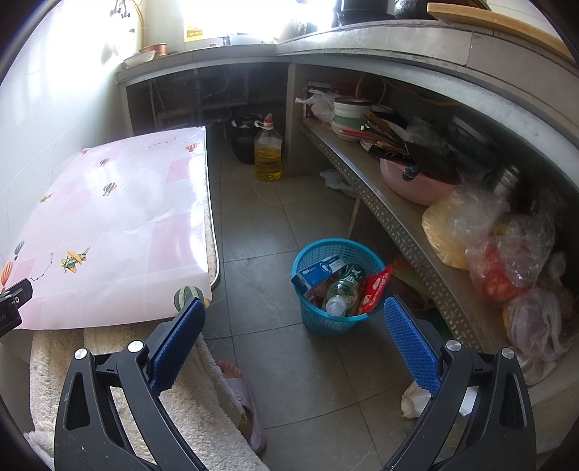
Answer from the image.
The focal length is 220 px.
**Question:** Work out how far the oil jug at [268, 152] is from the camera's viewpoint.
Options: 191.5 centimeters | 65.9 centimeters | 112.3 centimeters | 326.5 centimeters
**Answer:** 112.3 centimeters

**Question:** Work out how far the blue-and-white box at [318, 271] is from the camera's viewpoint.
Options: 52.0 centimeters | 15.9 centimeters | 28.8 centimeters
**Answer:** 52.0 centimeters

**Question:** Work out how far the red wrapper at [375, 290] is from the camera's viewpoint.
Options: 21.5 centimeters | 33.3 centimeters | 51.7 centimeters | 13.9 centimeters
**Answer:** 51.7 centimeters

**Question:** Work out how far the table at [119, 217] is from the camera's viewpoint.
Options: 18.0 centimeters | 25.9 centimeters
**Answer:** 25.9 centimeters

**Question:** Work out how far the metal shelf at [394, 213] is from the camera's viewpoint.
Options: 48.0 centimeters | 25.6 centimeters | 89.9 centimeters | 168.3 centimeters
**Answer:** 48.0 centimeters

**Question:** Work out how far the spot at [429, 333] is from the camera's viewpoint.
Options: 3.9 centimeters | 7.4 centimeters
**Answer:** 7.4 centimeters

